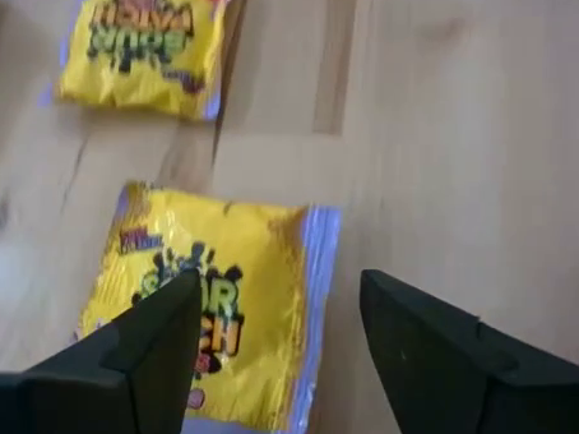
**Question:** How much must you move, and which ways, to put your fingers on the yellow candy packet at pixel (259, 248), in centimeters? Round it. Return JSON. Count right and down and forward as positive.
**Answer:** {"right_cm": -1, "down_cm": -1, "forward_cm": 1}

